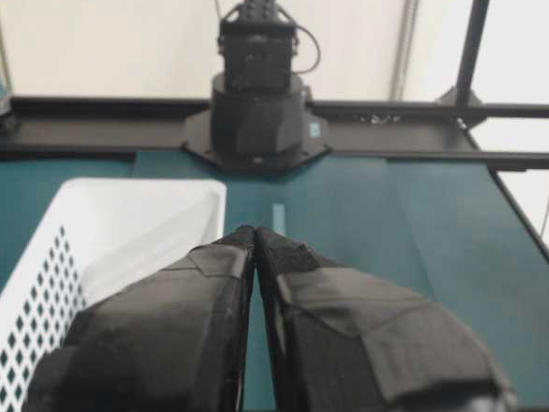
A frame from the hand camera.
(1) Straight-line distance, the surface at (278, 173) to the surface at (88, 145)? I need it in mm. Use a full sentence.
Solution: The 3D distance between the surface at (278, 173) and the surface at (88, 145) comes to 248 millimetres.
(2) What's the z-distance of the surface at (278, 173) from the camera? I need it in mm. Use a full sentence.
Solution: Seen from the camera, the surface at (278, 173) lies at a depth of 740 millimetres.
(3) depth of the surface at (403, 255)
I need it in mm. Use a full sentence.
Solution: The estimated depth of the surface at (403, 255) from the camera is 625 millimetres.
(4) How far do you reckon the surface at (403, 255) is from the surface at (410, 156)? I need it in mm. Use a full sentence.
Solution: The estimated distance from the surface at (410, 156) to the surface at (403, 255) is 210 millimetres.
